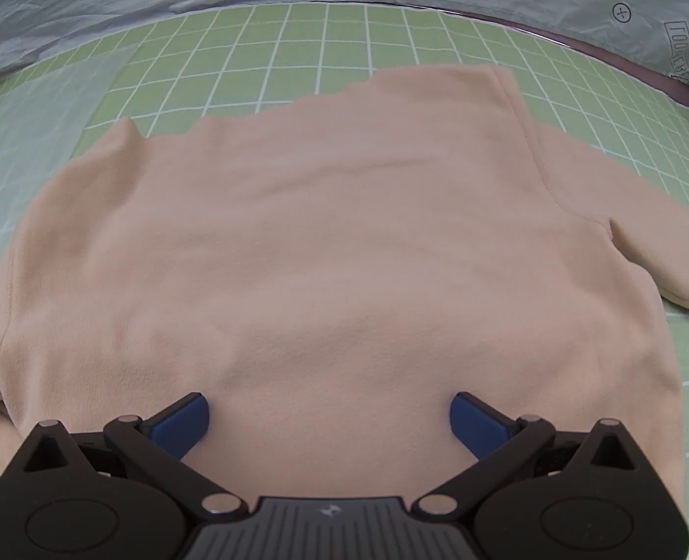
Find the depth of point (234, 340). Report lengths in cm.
Around 14.3 centimeters.
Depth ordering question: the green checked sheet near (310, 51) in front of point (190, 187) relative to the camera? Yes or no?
no
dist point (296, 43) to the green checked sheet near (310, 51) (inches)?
approx 0.8 inches
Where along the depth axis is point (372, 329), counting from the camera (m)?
Somewhere near 0.154 meters.
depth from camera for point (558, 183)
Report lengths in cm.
Roughly 20.5 centimeters.
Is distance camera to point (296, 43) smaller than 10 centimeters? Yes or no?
no
